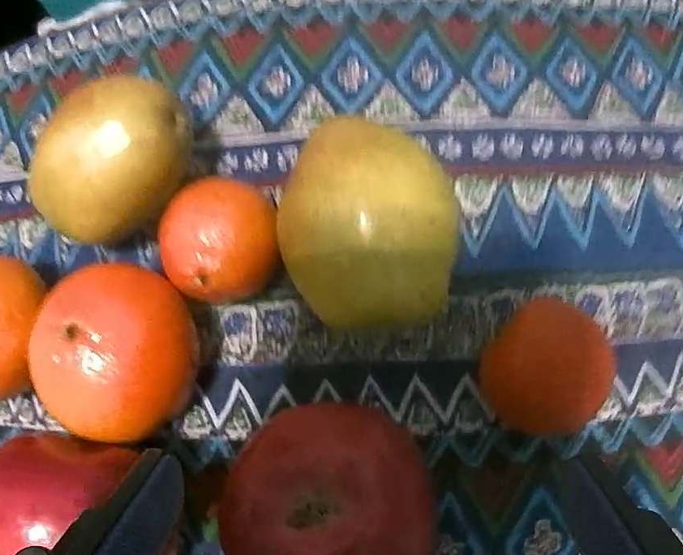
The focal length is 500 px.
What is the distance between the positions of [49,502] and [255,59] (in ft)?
0.69

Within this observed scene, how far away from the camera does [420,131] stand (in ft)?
0.71

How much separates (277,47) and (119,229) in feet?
0.38

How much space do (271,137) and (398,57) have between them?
0.236ft

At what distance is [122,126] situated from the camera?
0.549 feet

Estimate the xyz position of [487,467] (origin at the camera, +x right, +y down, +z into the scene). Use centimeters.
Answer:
(5.3, 6.9, 16.7)

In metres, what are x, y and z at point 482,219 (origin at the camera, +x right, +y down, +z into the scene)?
(0.058, -0.025, 0.203)

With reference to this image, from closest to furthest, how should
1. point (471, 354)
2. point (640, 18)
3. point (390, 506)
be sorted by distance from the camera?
1. point (390, 506)
2. point (471, 354)
3. point (640, 18)

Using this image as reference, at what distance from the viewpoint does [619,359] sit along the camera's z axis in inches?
6.74

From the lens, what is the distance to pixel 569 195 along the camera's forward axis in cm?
19.9

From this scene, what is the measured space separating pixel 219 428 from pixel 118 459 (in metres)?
0.05

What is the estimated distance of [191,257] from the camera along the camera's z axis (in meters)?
0.17

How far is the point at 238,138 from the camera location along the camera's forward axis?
0.749ft

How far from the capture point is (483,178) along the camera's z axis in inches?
8.19

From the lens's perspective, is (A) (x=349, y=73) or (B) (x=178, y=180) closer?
(B) (x=178, y=180)

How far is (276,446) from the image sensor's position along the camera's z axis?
0.13m

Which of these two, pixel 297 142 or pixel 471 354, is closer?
pixel 471 354

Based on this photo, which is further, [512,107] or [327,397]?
[512,107]

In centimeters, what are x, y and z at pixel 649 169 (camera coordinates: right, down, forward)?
(14.0, -5.3, 19.5)

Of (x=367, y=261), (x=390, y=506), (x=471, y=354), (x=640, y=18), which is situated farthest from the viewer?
(x=640, y=18)

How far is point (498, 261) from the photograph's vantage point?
0.641 feet

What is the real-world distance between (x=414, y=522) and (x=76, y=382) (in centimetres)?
11.5

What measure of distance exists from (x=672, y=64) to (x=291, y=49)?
195mm
